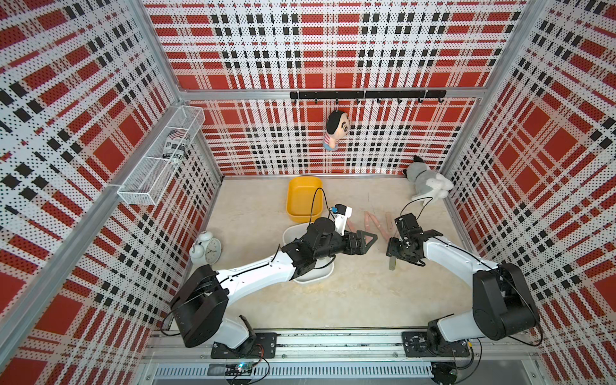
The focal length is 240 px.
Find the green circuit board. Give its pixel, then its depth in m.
(243, 368), 0.707 m
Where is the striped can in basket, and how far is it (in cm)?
(177, 142), 76.2 cm
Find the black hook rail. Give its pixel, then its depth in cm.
(377, 94), 90.8 cm
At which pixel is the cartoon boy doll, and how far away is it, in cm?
(337, 123), 92.0 cm
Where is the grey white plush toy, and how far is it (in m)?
(431, 186), 1.044 m
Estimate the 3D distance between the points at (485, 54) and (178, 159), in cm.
109.9
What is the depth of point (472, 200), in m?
1.043
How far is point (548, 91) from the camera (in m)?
0.692
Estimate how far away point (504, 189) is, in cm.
86.0
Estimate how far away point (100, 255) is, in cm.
60.5
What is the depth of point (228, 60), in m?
0.835
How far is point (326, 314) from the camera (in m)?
0.815
